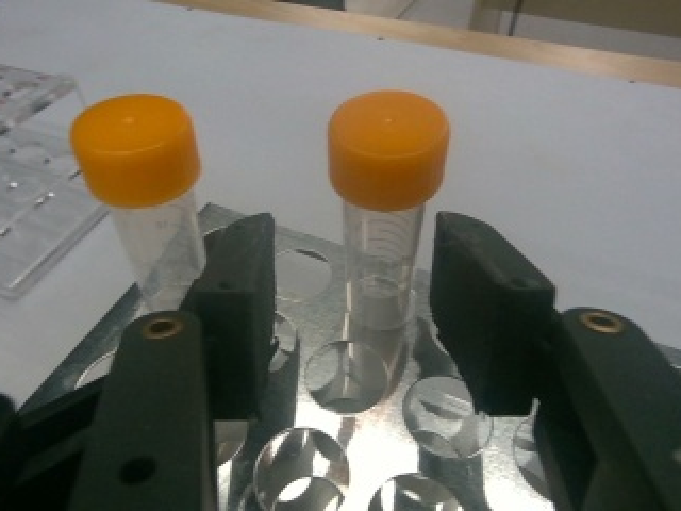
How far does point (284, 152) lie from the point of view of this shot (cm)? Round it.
approximately 29 cm

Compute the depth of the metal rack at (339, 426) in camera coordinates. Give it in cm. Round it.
approximately 10 cm

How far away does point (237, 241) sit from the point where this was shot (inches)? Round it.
approximately 4 in

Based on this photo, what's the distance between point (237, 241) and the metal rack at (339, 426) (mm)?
approximately 44 mm

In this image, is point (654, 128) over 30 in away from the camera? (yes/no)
no

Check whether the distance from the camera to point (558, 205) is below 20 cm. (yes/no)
no

